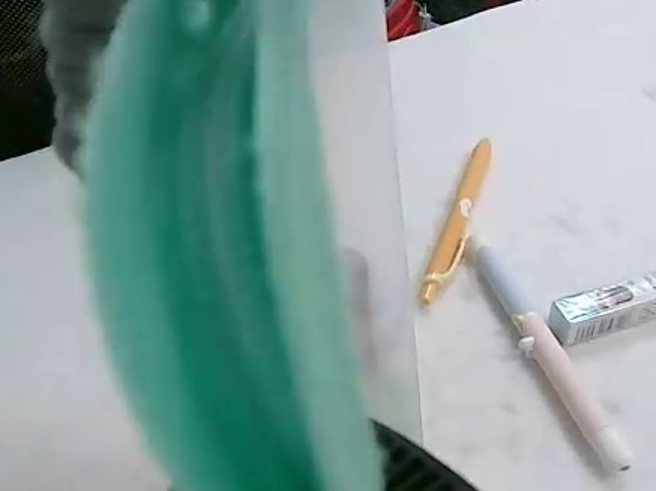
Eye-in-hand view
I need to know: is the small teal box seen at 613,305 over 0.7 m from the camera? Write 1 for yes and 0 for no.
0

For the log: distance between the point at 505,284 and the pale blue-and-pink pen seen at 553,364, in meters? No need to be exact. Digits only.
0.05

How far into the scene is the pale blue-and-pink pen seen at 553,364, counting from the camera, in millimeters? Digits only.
284

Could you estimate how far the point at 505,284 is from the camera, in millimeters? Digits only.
322

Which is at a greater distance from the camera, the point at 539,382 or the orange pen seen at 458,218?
orange pen seen at 458,218

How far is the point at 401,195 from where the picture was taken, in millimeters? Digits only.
387

